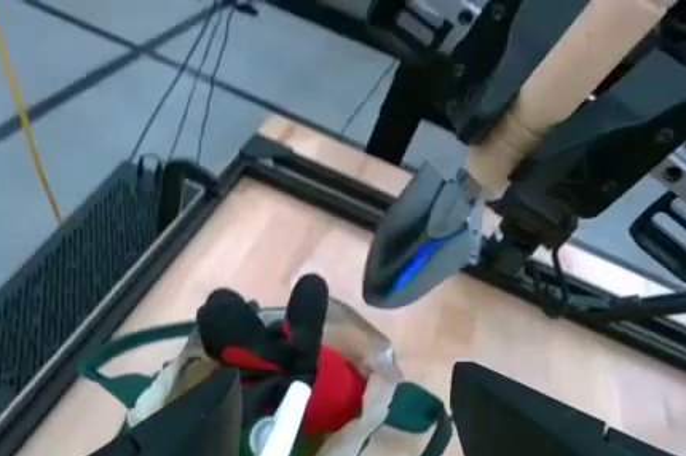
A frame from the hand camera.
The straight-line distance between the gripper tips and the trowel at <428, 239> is 120 mm.
